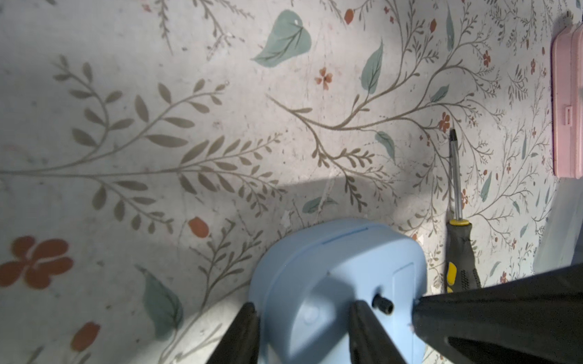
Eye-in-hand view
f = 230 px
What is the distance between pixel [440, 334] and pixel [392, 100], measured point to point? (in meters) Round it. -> approximately 0.12 meters
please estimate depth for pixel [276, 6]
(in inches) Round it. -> approximately 4 inches
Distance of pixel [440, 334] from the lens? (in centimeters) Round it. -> approximately 10 centimeters
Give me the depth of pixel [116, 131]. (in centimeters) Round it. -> approximately 8 centimeters
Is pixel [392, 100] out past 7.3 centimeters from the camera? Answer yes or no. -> yes
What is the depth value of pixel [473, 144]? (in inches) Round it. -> approximately 8 inches
